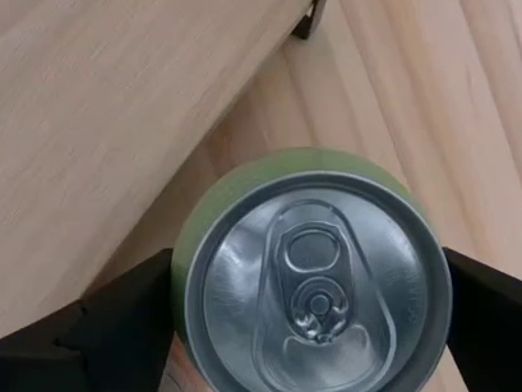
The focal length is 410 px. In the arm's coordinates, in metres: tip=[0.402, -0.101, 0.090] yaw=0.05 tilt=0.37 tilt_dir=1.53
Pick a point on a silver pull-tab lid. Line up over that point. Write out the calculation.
Silver pull-tab lid: pixel (309, 280)
Spot straight below the gripper: (312, 262)
Error right in the picture: about -0.004 m
Error up in the picture: about 0.001 m
Picture right, in the arm's axes = (cos(yaw), sin(yaw)) = (cos(0.05), sin(0.05)) = (0.999, 0.050)
Picture up, in the arm's axes = (-sin(yaw), cos(yaw)) = (-0.050, 0.999)
Move = error right * picture right + error up * picture up = -0.004 * (0.999, 0.050) + 0.001 * (-0.050, 0.999) = (-0.004, 0.001) m
New position = tip + move = (0.402, -0.101) + (-0.004, 0.001) = (0.398, -0.100) m
Distance to move = sqrt((-0.004)^2 + 0.001^2) = 0.004 m
Lined up to begin with (within 0.02 m)? 0.004 < 0.02, so yes
